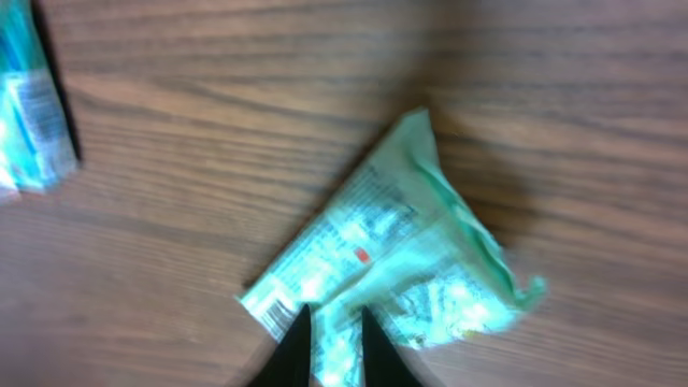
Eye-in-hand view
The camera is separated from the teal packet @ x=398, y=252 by 11.9 centimetres.
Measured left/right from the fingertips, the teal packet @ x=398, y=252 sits 2.0 centimetres to the right.
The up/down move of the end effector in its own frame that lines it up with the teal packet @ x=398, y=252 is 0.3 centimetres up.
